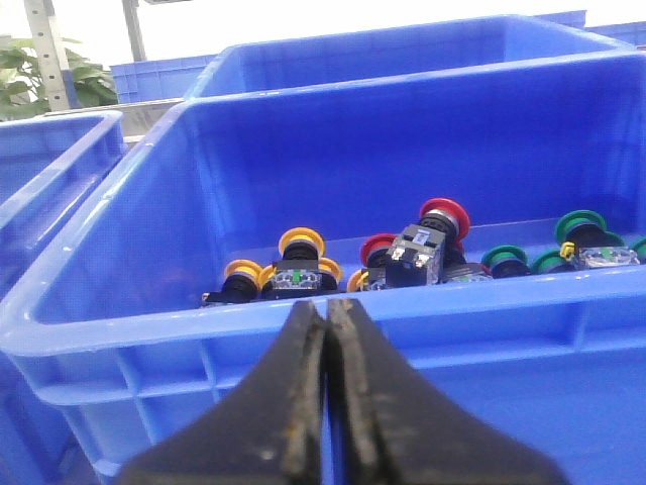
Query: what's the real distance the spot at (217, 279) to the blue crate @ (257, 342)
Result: Straight line: 0.296 metres.
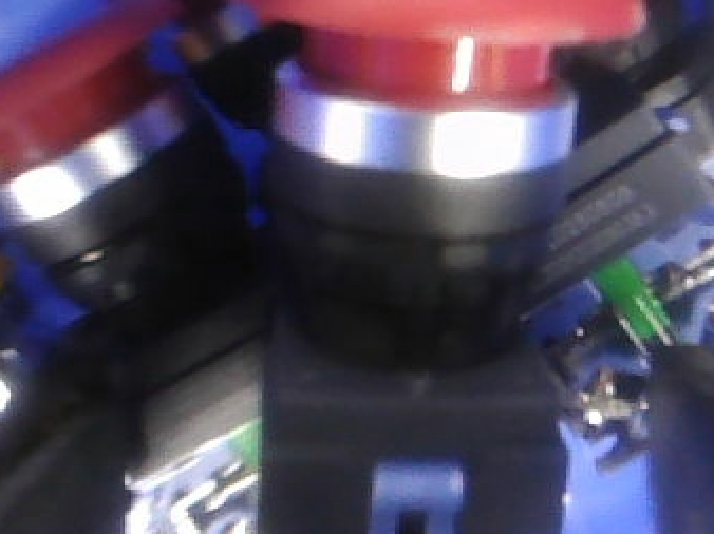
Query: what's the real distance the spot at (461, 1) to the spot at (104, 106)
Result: Straight line: 0.057 metres.
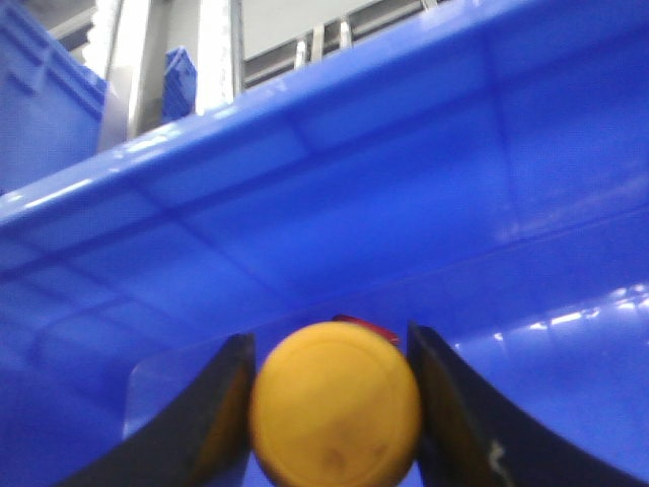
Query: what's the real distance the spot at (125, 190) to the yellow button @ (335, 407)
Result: Straight line: 0.141 metres.
